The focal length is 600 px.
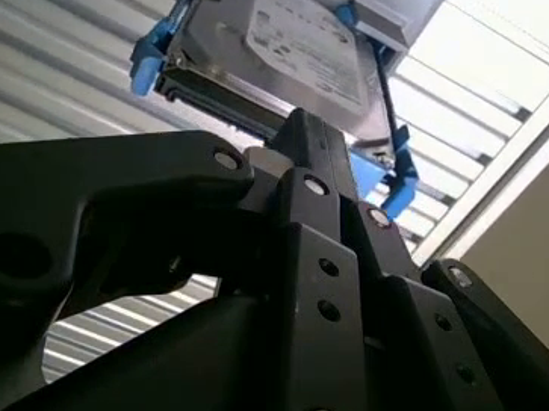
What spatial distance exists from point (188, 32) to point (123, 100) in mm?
177

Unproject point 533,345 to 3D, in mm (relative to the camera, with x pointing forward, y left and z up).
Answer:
(104, -45, -24)

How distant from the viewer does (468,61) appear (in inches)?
14.36

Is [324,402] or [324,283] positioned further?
[324,283]

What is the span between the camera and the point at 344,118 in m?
0.24

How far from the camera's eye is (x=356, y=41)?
0.31 metres

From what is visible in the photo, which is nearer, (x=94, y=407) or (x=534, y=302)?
(x=94, y=407)

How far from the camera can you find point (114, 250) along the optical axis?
9.4cm

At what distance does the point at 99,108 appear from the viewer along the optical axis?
1.282 ft

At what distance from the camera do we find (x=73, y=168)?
0.285ft

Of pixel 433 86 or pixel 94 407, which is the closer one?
pixel 94 407

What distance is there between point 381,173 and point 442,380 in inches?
6.04

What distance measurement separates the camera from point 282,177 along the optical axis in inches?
5.02

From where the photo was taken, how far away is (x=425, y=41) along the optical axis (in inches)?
14.08

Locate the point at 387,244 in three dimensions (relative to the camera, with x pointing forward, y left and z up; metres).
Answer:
(0.118, -0.022, -0.007)

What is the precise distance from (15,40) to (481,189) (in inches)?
12.78

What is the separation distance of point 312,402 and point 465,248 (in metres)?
0.41

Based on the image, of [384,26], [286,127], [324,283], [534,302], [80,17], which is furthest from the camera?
[534,302]

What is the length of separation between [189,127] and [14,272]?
13.17 inches

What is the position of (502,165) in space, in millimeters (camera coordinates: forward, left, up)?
(408, -158, 28)

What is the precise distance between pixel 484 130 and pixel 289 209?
323 millimetres

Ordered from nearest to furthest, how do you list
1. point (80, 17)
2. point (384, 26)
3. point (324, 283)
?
point (324, 283) → point (384, 26) → point (80, 17)

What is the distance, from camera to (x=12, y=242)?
2.88 inches
